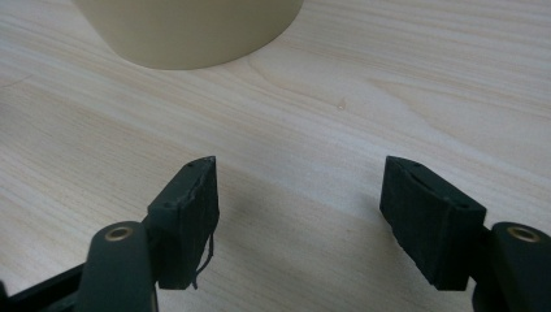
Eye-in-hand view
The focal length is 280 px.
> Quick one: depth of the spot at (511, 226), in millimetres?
62 millimetres
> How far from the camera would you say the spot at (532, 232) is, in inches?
2.4 inches
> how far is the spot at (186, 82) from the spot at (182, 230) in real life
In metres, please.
0.105 metres
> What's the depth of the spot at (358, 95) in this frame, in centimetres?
13.7 centimetres
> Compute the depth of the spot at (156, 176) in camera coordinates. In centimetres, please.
12.4 centimetres
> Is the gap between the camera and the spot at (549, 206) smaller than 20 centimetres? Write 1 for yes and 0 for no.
1
